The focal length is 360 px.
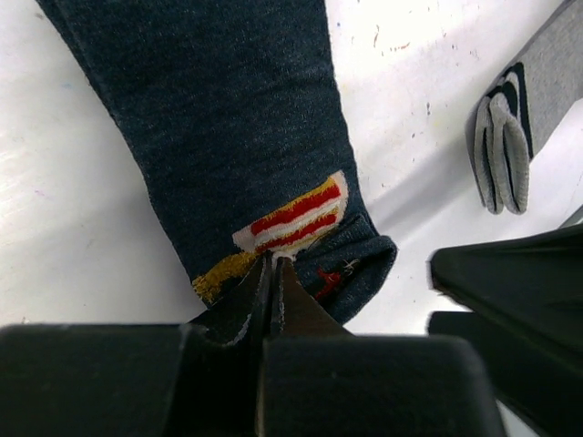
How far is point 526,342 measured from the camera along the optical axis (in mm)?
100

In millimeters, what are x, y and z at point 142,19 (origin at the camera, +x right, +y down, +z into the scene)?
(-40, -54, 95)

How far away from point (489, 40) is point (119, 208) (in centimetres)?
20.8

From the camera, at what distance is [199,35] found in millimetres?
103

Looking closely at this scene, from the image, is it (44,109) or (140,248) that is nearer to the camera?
(44,109)

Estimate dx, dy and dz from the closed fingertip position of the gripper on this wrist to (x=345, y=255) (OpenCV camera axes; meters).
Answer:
(0.029, -0.003, -0.001)

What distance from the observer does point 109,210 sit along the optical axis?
115mm

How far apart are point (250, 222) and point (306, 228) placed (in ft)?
0.079

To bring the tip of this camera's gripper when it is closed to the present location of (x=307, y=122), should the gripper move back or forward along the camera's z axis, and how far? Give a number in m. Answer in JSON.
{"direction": "back", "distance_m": 0.020}

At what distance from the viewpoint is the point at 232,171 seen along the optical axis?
0.121m

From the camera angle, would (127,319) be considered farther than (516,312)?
Yes

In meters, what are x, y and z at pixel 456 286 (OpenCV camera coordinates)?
(0.053, 0.021, 0.114)

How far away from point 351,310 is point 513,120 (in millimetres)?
132

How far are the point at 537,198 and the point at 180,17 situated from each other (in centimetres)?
31.0

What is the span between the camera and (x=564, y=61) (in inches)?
9.07

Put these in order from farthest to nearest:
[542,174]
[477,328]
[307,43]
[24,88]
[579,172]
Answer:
[579,172]
[542,174]
[477,328]
[307,43]
[24,88]

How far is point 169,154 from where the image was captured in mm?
111

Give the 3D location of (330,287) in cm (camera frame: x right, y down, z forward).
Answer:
(1.7, 2.8, 15.0)

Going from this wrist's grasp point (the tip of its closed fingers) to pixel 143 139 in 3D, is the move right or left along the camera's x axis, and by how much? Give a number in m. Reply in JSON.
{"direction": "left", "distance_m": 0.038}

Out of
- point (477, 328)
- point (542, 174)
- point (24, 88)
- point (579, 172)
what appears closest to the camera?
point (24, 88)

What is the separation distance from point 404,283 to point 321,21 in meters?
0.158

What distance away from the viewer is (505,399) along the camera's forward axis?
126 millimetres

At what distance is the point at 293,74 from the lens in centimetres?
12.1

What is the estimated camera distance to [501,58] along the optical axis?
207 mm

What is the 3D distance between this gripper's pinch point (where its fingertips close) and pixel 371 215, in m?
0.063

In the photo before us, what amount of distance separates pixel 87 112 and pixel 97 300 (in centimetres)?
6.2

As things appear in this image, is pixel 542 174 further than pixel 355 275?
Yes
